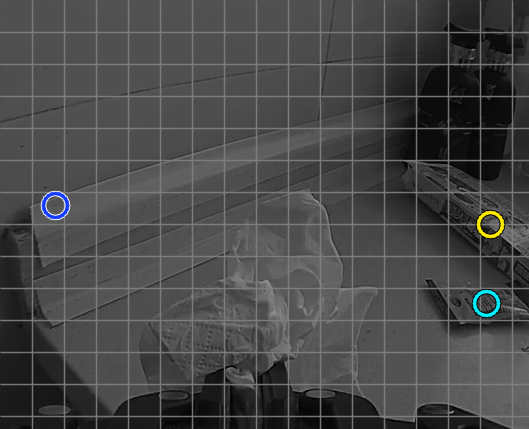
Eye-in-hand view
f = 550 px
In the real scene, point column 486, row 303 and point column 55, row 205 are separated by 10.2in, point to point.
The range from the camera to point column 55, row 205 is 10.4in.
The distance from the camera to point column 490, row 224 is 14.5in.
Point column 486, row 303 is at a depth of 12.3in.
